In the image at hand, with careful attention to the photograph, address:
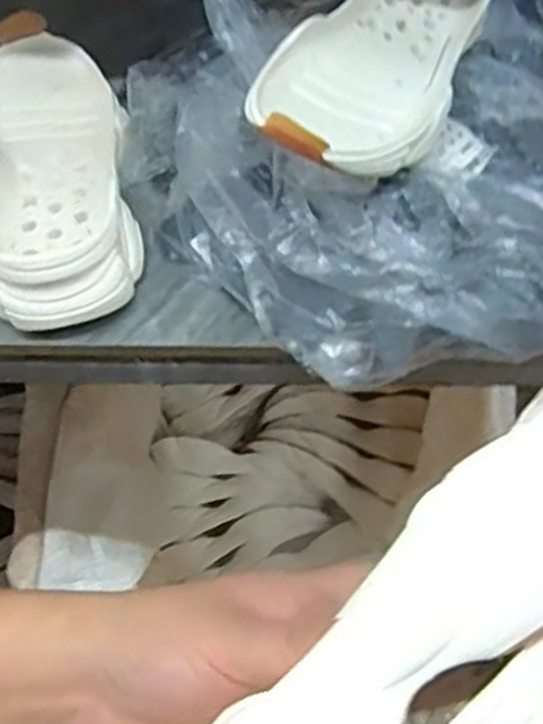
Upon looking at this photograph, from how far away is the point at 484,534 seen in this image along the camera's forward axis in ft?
0.80

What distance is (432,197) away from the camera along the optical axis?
0.48 metres

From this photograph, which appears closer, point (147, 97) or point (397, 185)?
point (397, 185)

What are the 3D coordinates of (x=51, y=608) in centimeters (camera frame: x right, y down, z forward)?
(-7.8, 8.7, 31.6)

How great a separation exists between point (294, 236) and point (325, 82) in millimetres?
106

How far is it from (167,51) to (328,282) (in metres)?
0.30

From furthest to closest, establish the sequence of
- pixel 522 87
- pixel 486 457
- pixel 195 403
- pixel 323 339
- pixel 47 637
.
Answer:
pixel 195 403, pixel 522 87, pixel 323 339, pixel 47 637, pixel 486 457

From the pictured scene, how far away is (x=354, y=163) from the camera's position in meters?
0.45

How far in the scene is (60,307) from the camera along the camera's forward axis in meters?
0.47

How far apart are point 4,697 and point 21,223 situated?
288 mm

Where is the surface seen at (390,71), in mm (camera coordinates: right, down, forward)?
(72, -176, 515)

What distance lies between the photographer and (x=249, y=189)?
1.570 ft

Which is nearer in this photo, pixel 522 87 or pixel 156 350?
pixel 156 350

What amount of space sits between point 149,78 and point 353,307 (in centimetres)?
22.6

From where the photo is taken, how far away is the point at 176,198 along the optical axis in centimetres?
53.7

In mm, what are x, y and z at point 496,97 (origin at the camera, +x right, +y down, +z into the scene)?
(148, -174, 559)

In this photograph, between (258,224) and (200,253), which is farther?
(200,253)

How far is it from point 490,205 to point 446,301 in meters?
0.10

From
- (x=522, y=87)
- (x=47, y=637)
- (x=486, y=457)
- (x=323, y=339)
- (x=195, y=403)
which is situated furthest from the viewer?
(x=195, y=403)

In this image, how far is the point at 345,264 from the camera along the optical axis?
0.44 metres

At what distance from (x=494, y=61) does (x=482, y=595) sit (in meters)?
0.43

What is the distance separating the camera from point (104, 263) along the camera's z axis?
476mm

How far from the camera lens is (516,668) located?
0.793 feet
